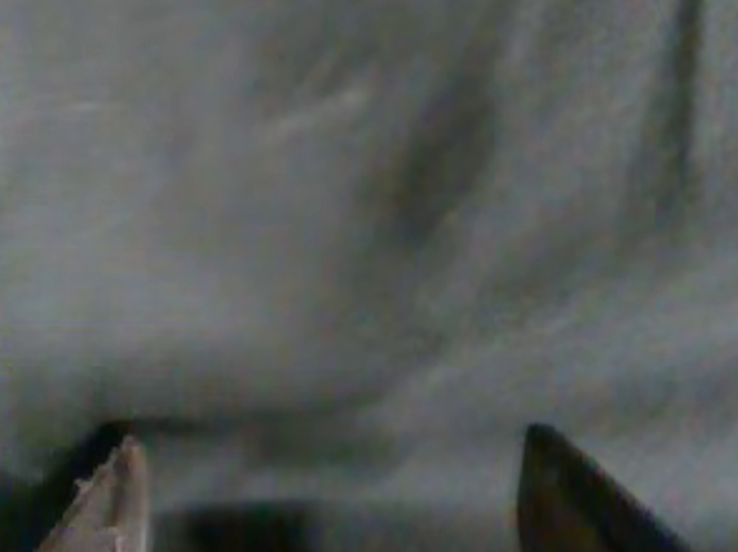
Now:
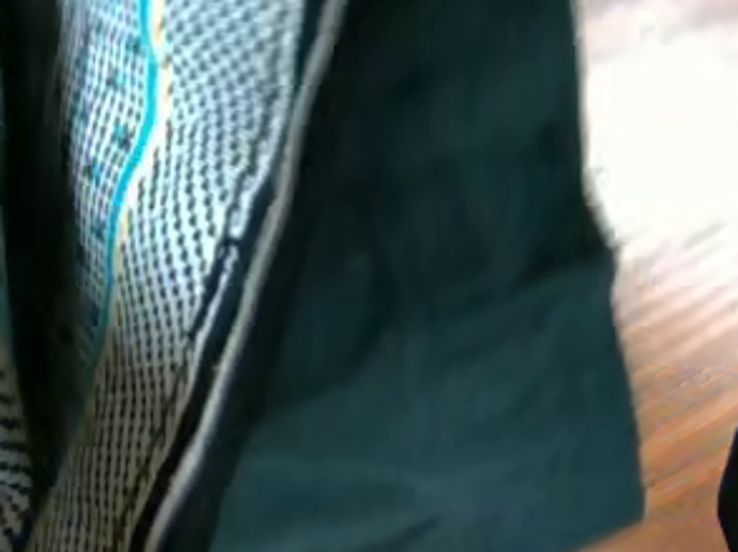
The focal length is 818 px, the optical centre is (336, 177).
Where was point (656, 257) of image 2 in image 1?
out of view
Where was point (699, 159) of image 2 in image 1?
out of view
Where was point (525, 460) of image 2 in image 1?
out of view
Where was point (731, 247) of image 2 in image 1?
out of view
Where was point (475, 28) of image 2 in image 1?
out of view
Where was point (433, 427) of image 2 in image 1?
out of view
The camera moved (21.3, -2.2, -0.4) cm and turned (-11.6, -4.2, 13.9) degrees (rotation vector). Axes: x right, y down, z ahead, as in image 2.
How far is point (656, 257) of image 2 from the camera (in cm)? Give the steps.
Same point in image 1: out of view, so can't triangulate
Estimated depth ≈ 22.6 cm
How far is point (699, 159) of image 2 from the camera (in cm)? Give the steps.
Same point in image 1: out of view, so can't triangulate
Estimated depth ≈ 21.9 cm
